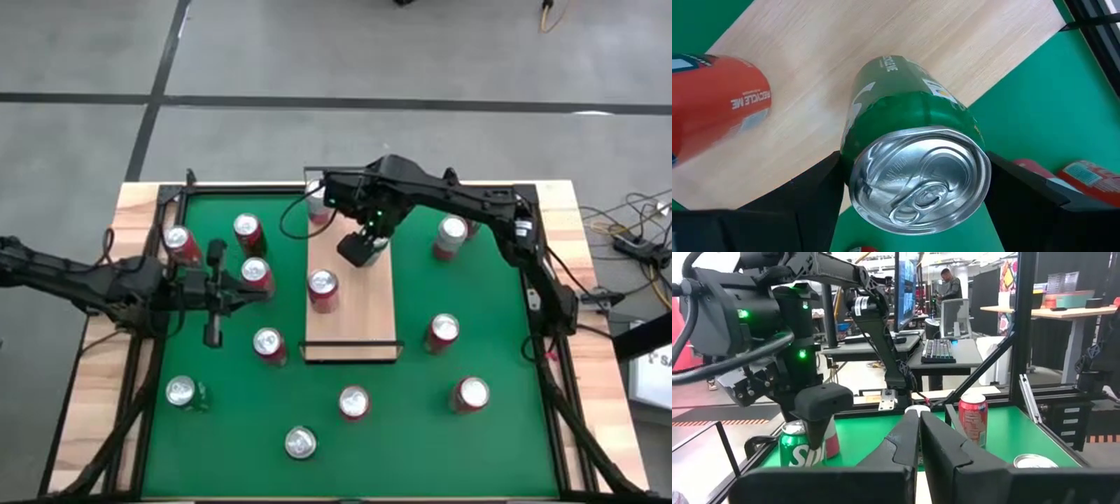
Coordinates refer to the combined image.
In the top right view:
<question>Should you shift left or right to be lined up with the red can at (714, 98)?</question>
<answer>left</answer>
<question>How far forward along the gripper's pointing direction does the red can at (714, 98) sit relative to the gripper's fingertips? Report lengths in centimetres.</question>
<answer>3.3</answer>
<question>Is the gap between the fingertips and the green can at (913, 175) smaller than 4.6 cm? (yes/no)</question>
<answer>yes</answer>
